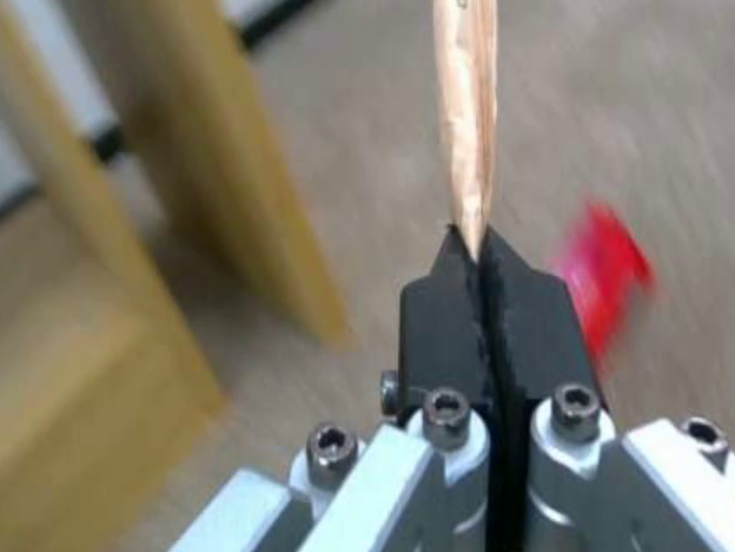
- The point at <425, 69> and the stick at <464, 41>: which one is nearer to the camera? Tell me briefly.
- The stick at <464, 41>, it seems.
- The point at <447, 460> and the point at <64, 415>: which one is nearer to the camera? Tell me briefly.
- The point at <447, 460>, it seems.
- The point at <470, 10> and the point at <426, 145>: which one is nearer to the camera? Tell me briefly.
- The point at <470, 10>, it seems.
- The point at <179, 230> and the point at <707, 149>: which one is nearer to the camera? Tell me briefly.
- The point at <707, 149>, it seems.
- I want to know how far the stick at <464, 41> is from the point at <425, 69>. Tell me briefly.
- Straight line: 69.9 cm.
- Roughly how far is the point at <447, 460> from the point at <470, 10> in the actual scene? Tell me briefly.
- Straight line: 7.9 cm.
